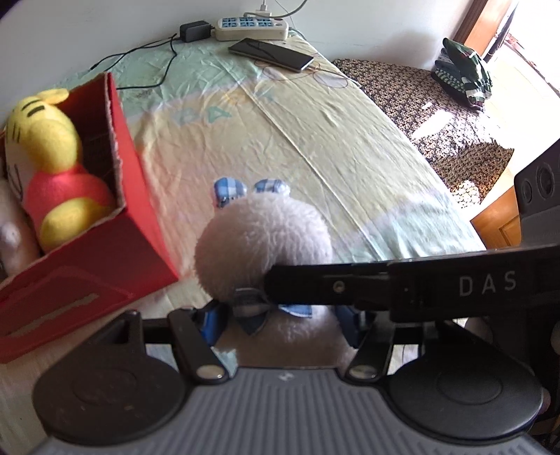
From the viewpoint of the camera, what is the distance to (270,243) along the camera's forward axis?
0.360 ft

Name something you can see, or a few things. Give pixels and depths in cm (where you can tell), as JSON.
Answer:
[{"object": "bed sheet", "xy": [315, 139], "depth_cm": 35.0}, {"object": "black charger", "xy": [194, 30], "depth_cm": 43.8}, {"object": "red cardboard box", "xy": [104, 230], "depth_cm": 13.5}, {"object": "patterned bench", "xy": [437, 116], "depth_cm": 69.4}, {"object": "yellow bear", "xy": [52, 157]}, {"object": "phone", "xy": [271, 52], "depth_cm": 44.2}]

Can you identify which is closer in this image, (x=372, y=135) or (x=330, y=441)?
(x=330, y=441)

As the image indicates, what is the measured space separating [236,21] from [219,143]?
1.374ft

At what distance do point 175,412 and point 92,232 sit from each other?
0.135m

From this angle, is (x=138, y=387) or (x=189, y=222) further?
(x=189, y=222)

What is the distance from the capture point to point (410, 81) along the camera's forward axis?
0.773 metres

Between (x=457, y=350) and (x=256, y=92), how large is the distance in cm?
43.0

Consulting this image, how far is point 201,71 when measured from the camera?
0.400 meters

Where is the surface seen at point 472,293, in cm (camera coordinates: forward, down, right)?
(6.3, 1.9, 5.5)

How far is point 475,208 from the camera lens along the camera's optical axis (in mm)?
1206

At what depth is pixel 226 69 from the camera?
1.344 feet

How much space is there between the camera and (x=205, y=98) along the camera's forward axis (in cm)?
36.2

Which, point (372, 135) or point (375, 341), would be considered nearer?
point (375, 341)

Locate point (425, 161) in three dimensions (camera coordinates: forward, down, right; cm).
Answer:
(37.1, -11.5, 22.2)

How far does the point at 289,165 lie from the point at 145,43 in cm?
53.4

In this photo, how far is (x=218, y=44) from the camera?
46.1 cm

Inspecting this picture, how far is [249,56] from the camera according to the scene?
0.435m
